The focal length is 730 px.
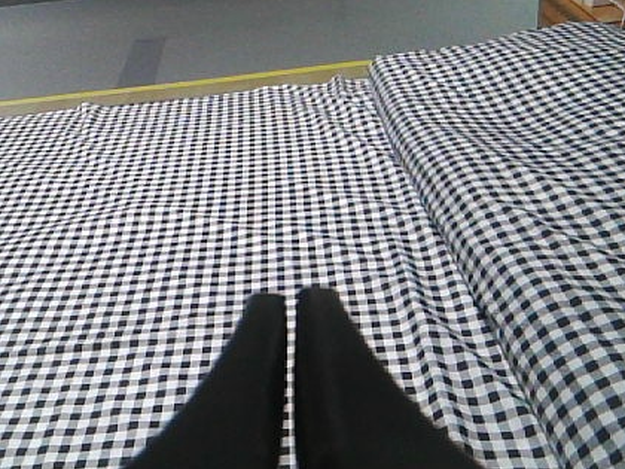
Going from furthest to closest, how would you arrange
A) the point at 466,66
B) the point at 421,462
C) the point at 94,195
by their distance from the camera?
the point at 466,66
the point at 94,195
the point at 421,462

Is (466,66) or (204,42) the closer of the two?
(466,66)

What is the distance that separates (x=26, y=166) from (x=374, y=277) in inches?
27.31

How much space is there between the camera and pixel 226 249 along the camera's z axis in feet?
3.201

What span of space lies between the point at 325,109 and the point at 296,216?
14.67 inches

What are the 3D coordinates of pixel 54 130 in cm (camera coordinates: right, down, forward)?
(-49.2, -19.8, 138.2)

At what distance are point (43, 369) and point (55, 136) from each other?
0.675m

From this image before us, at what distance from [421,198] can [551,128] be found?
0.210 metres

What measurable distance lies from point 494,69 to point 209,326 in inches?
27.41

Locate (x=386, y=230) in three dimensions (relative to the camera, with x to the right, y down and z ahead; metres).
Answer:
(0.097, -0.006, 0.983)

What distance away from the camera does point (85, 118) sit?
1424 mm

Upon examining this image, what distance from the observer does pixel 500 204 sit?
0.877 meters

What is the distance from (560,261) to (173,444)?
726mm

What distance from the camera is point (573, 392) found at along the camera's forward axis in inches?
24.97

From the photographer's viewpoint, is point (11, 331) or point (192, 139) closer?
point (11, 331)

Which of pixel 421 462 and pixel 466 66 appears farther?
pixel 466 66

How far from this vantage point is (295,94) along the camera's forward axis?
1.418m

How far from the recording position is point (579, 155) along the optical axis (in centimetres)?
95.8

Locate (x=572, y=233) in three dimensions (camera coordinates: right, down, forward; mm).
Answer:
(278, -3, 809)

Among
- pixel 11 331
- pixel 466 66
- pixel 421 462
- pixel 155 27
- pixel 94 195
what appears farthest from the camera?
pixel 155 27

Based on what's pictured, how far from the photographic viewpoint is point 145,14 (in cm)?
385.5

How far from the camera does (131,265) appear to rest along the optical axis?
96.0 cm

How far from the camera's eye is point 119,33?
3.595 m
